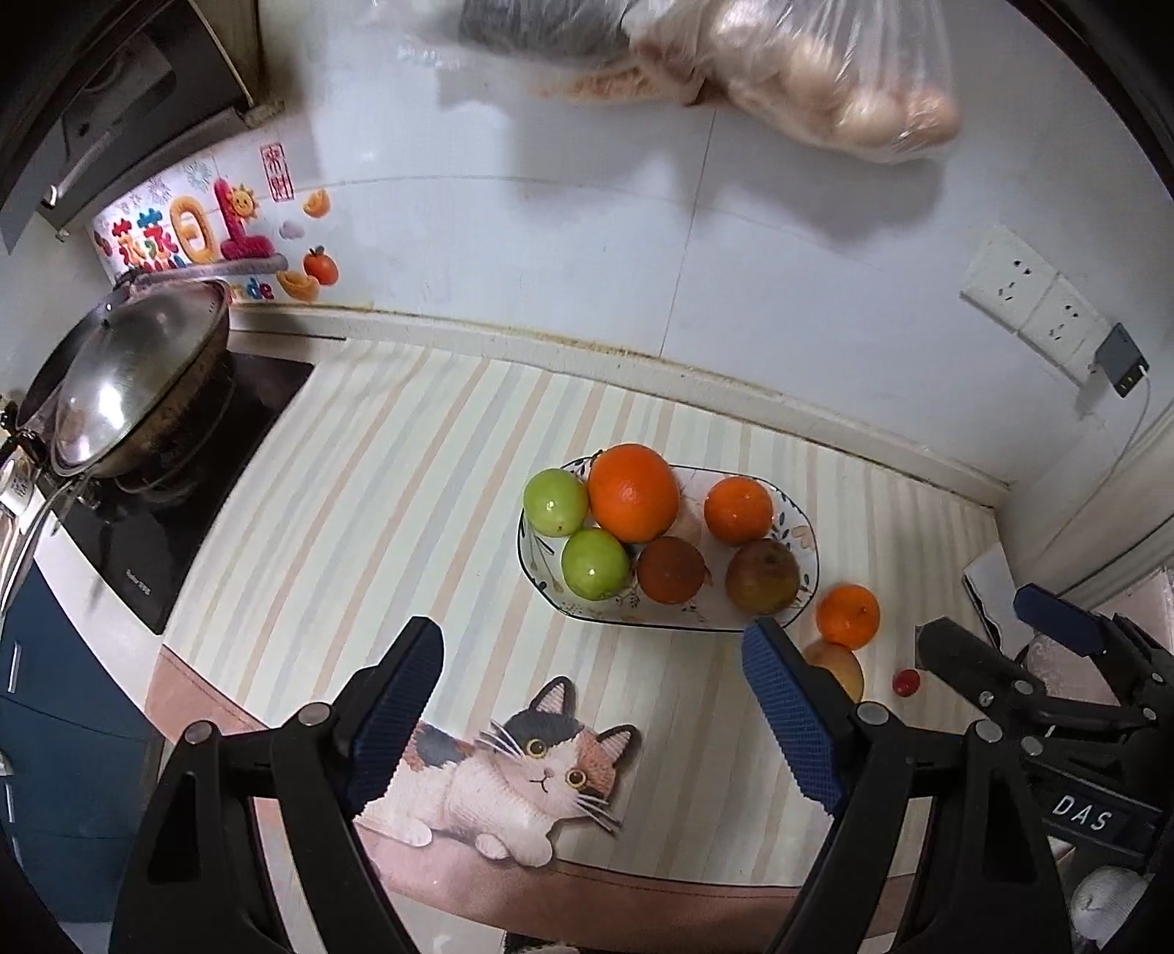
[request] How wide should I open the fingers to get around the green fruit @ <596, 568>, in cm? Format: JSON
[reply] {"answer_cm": 5.2}
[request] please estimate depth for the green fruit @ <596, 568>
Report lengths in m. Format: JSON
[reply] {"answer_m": 0.343}
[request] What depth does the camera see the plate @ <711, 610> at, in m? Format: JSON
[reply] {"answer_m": 0.373}
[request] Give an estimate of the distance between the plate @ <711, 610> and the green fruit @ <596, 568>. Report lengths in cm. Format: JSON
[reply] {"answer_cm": 11.3}
